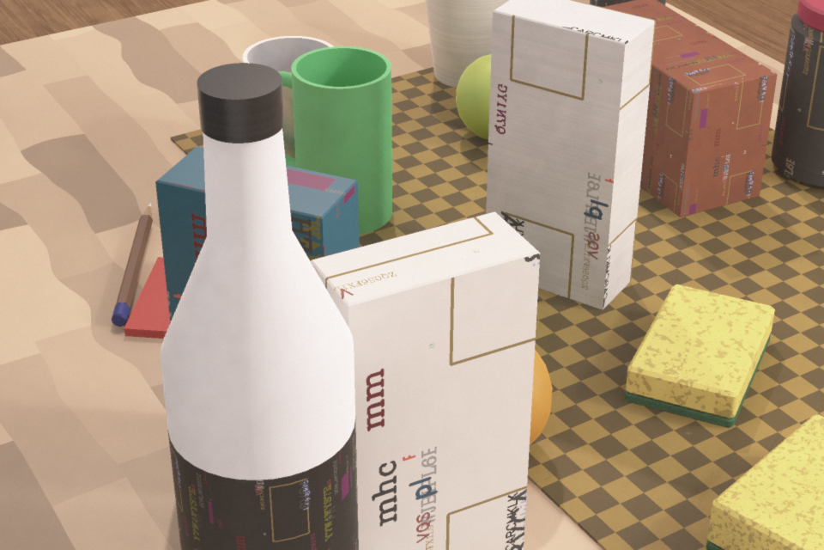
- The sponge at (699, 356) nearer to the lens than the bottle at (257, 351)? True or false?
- False
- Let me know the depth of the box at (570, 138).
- I'd estimate 89.3 cm.
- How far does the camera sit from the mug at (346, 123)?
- It's roughly 96.9 cm from the lens.
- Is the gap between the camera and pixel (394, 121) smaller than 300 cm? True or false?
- True
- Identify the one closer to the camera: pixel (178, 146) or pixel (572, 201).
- Pixel (572, 201) is nearer.
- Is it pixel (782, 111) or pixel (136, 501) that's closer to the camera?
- Pixel (136, 501) is nearer.
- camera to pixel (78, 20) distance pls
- Pixel (78, 20) sits about 362.5 cm away.
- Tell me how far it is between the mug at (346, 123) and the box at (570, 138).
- approx 15.8 cm
